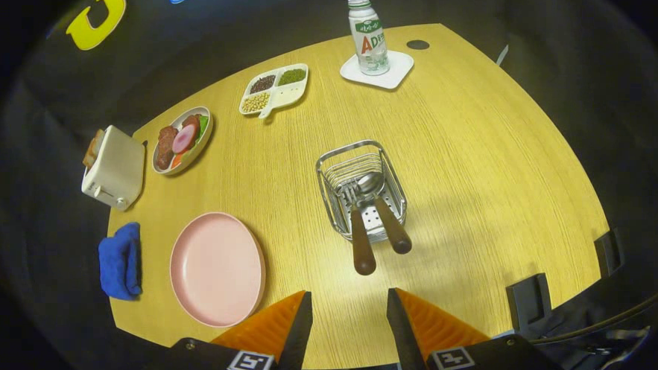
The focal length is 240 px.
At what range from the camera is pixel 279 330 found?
93 mm

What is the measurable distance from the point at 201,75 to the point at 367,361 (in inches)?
33.35

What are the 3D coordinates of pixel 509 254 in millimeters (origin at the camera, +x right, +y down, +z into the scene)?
(224, 98, 226)

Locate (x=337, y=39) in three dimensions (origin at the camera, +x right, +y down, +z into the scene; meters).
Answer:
(0.013, -0.469, 0.551)

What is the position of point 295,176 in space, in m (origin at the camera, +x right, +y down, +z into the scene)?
(-0.054, -0.017, 0.386)

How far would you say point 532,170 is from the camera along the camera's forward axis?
0.873 feet

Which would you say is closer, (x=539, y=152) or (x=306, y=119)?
(x=539, y=152)

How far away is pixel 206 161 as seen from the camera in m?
0.472

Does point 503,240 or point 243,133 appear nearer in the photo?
point 503,240

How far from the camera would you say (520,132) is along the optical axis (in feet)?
0.983

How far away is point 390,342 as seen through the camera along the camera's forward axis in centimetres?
21.9

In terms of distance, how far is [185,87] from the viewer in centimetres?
59.9

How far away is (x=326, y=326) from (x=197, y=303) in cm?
23.2

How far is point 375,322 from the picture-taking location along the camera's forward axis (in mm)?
240

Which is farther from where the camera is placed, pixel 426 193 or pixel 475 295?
pixel 426 193

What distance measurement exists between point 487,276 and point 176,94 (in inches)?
36.41

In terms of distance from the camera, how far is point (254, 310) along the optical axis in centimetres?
29.0

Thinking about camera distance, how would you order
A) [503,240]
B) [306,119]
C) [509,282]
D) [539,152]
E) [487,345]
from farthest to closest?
[306,119] → [539,152] → [503,240] → [509,282] → [487,345]

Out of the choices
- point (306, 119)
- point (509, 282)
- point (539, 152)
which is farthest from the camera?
point (306, 119)

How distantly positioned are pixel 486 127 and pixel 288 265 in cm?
39.8

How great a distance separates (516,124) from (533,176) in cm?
11.8

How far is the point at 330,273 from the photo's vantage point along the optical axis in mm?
292

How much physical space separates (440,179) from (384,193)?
8.5 centimetres
